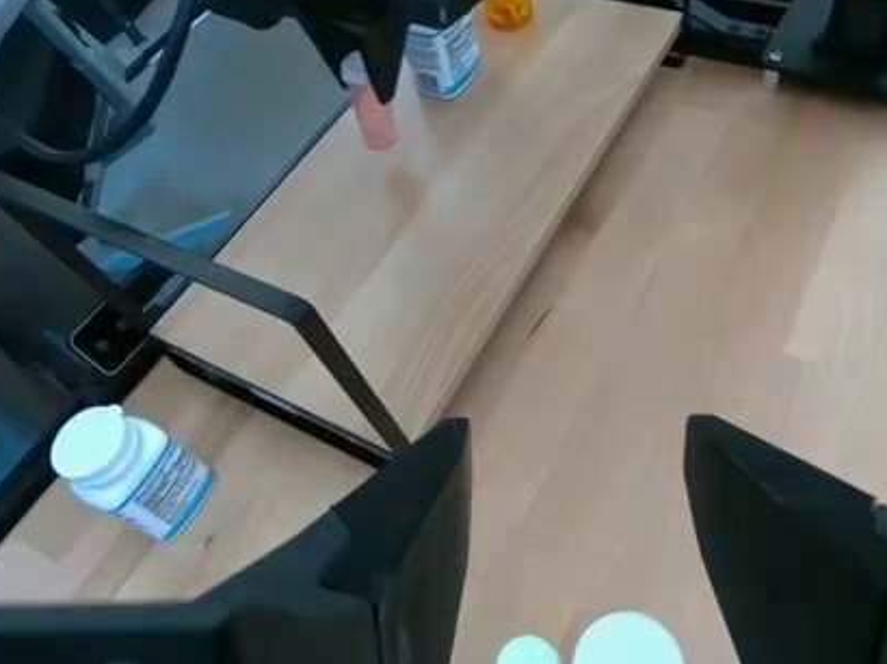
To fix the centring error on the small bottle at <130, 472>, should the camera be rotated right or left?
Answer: Left.
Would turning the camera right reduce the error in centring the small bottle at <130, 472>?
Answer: No.
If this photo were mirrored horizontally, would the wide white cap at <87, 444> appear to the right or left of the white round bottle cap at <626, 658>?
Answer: Right.
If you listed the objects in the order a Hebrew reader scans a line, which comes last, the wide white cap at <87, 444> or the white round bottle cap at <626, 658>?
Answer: The wide white cap.
